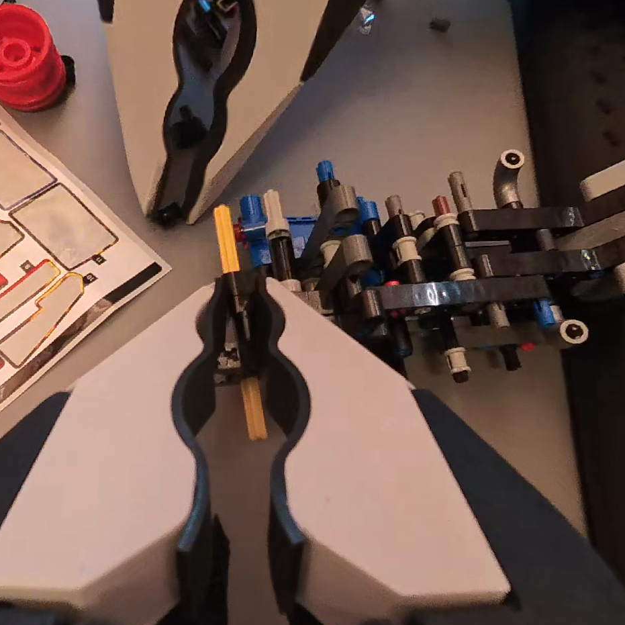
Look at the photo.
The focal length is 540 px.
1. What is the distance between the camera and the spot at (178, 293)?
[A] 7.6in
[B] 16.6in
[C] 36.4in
A
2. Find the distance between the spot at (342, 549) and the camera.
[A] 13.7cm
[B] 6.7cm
B
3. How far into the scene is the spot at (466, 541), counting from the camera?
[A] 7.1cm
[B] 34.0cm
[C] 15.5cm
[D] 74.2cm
A
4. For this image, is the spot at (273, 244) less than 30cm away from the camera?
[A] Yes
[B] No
A
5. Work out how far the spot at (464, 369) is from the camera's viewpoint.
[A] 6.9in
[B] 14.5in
A
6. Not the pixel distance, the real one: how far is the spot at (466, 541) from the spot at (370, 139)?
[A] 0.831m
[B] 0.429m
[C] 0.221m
C
